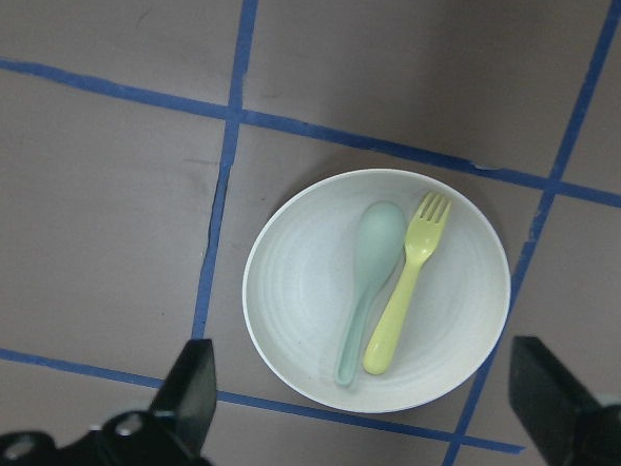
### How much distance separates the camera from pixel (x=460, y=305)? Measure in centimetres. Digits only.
39.5

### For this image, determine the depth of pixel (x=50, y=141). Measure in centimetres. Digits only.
35.8

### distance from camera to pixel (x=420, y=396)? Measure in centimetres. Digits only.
39.6

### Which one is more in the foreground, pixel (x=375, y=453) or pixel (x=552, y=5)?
pixel (x=552, y=5)

